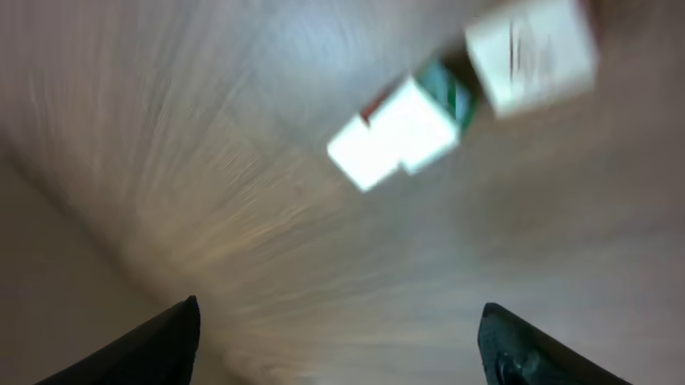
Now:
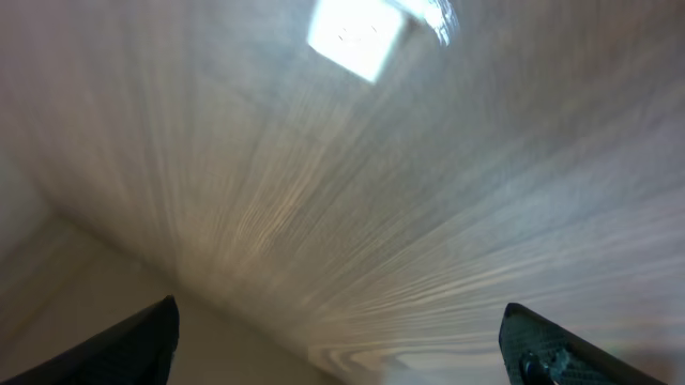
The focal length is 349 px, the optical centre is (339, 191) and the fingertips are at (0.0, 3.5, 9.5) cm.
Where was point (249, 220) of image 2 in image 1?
[216, 234]
